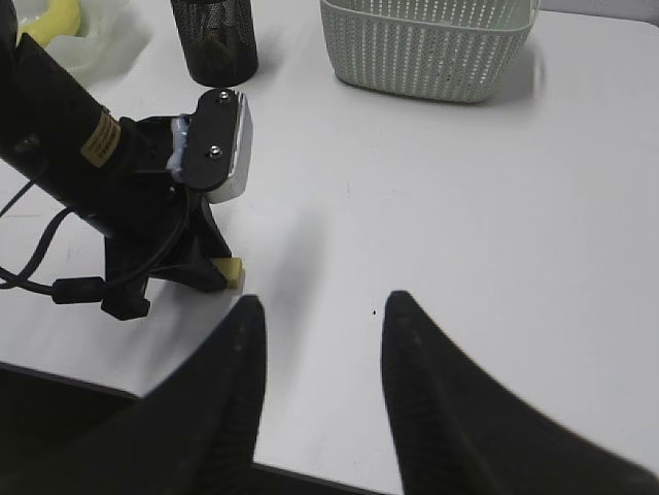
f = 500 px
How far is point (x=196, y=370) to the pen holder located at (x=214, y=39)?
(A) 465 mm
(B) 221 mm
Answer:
(A)
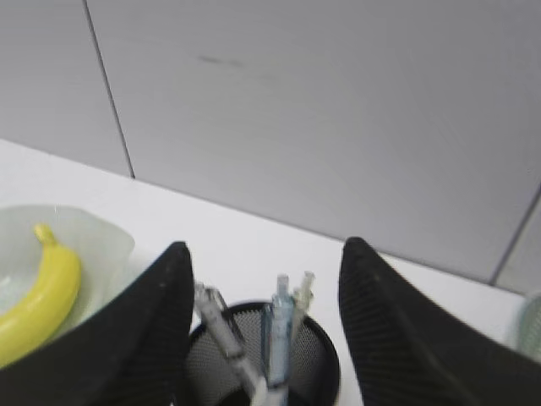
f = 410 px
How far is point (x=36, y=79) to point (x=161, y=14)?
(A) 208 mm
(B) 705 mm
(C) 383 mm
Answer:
(A)
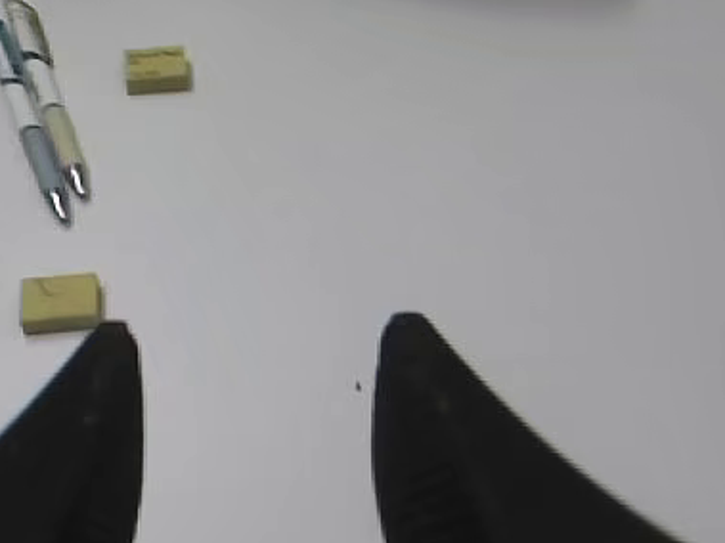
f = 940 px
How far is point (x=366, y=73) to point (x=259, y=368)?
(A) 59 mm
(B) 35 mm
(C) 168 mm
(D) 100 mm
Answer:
(C)
